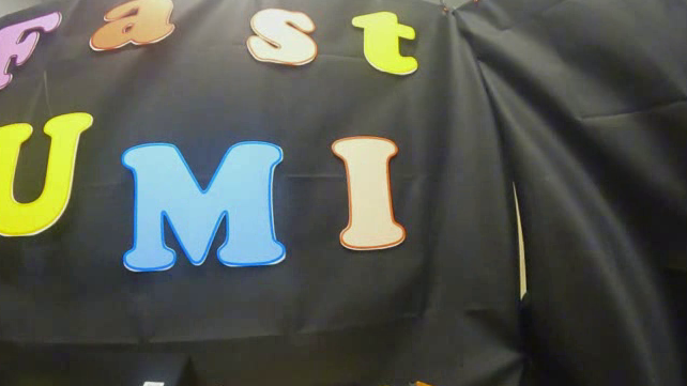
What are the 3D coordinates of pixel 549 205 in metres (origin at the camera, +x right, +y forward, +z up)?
(0.469, 0.687, -0.013)

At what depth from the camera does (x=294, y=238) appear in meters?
0.700

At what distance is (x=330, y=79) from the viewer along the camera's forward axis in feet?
2.656

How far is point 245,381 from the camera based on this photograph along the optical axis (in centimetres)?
59.7

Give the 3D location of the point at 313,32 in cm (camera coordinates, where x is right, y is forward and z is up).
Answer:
(-6.9, 83.7, 49.6)

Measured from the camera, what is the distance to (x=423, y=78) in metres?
0.895

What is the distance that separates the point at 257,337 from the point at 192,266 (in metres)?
0.213

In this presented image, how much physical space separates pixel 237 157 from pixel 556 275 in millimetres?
751

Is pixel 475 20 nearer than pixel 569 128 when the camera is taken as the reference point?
No

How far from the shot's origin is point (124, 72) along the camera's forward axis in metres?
0.666

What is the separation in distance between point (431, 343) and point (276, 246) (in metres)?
0.453

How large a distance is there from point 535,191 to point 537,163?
0.258ft

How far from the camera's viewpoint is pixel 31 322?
477 mm

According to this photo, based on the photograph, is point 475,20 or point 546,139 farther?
point 475,20

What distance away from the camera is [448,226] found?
796 millimetres

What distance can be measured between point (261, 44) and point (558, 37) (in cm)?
75.3

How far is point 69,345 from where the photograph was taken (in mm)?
496

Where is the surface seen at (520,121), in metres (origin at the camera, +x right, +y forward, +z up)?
(0.449, 0.784, 0.223)

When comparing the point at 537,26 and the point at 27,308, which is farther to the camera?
the point at 537,26

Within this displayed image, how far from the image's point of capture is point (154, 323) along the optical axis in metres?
0.574

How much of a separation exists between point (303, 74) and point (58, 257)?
73.4cm
